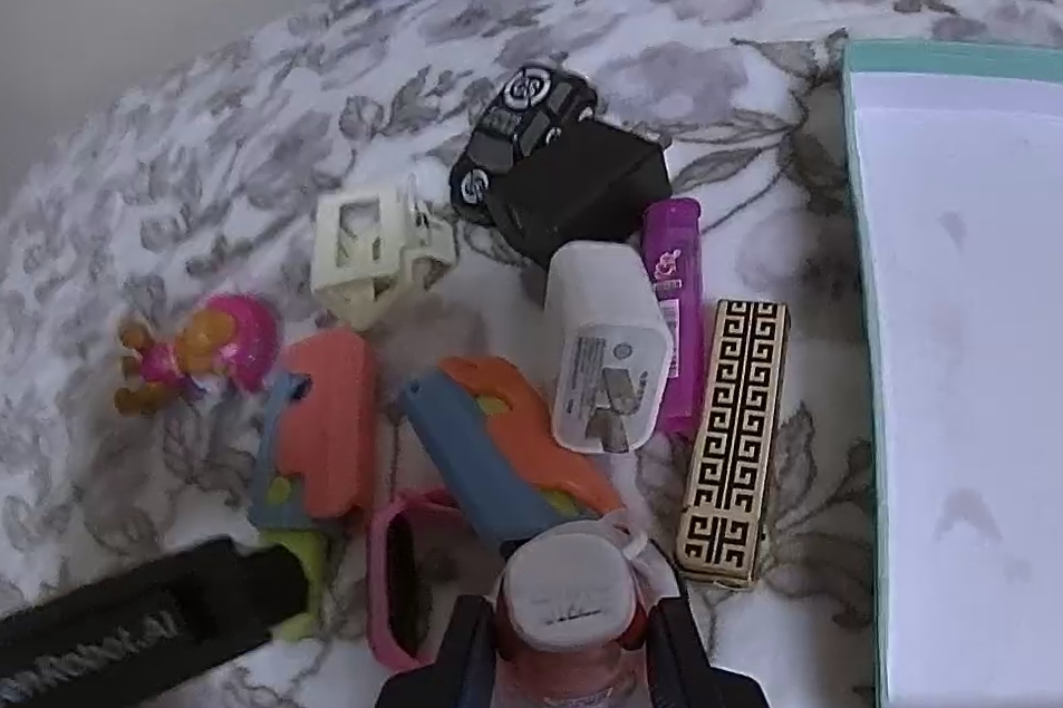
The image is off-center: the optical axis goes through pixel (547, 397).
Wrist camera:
Prompt: What is the 3D position of the white charger relative to the camera, given as x, y, z in cm with axes x right, y down, z forward?
Response: 1.0, -2.0, 16.5

